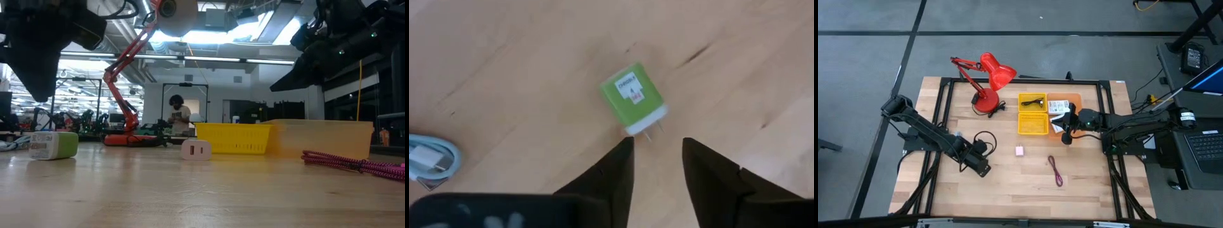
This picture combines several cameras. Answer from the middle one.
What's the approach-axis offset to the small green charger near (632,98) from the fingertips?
~29 mm

